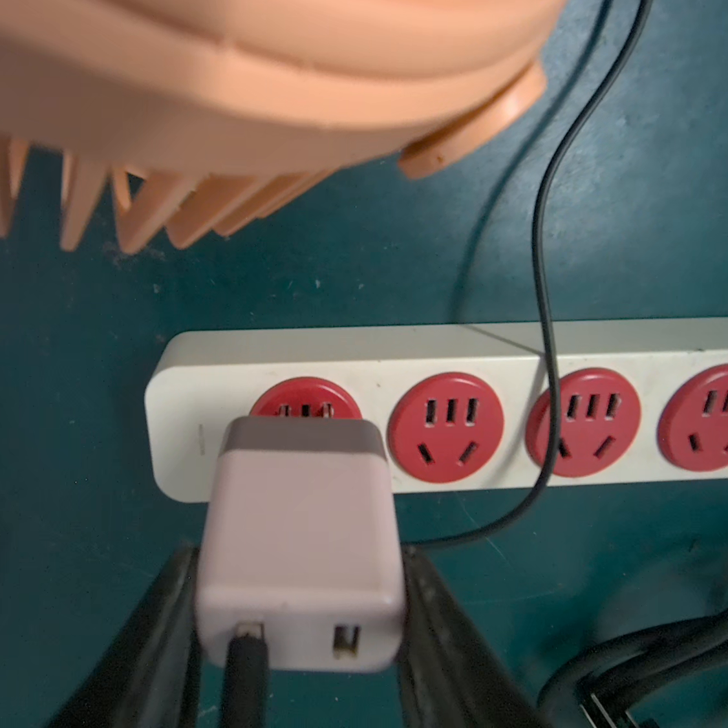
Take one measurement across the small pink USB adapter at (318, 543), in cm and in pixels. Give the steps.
Physical size: about 3.8 cm
Edge pixels: (203, 541), (399, 546)
Apparent size = sqrt((399 - 203)^2 + (546 - 541)^2) = 196 px
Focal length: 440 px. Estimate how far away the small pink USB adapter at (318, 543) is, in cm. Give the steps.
Depth = focal length * physical size / apparent size = 440 * 3.8 / 196 = 8.5 cm
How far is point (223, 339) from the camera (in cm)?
14.6
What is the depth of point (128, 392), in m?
0.158
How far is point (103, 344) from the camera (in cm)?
15.2
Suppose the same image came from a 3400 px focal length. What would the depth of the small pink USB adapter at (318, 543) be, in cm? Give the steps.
Depth = focal length * physical size / apparent size = 3400 * 3.8 / 196 = 65.9 cm
